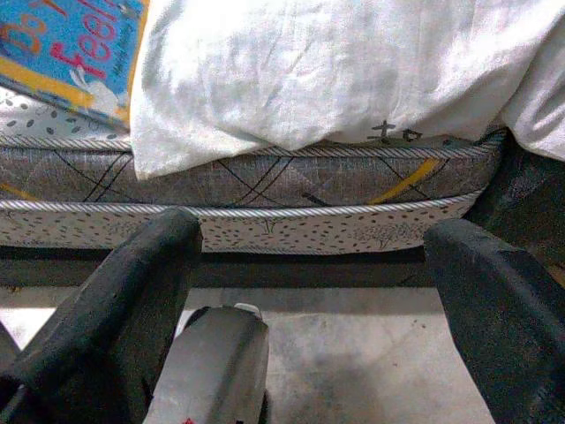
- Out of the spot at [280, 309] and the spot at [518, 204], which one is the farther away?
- the spot at [280, 309]
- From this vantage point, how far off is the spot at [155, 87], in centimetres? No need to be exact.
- 26 cm
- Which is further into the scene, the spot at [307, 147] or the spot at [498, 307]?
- the spot at [307, 147]
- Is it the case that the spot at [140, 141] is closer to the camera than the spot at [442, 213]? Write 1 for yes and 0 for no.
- 1
